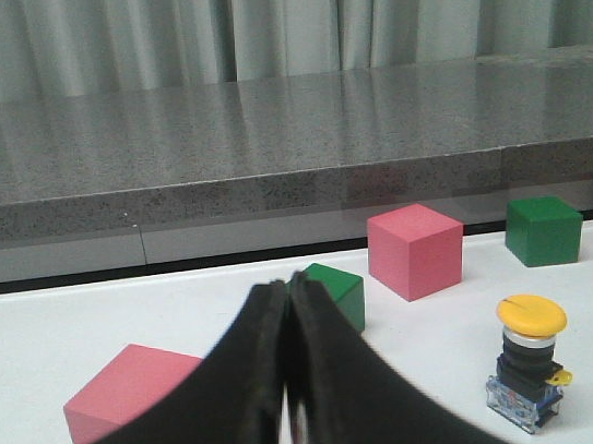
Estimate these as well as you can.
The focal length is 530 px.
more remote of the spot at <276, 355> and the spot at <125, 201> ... the spot at <125, 201>
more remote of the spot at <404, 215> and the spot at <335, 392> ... the spot at <404, 215>
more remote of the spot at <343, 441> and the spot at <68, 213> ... the spot at <68, 213>
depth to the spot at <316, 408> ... 0.07 metres
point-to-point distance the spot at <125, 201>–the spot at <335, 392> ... 0.48 metres
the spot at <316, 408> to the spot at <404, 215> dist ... 0.44 metres
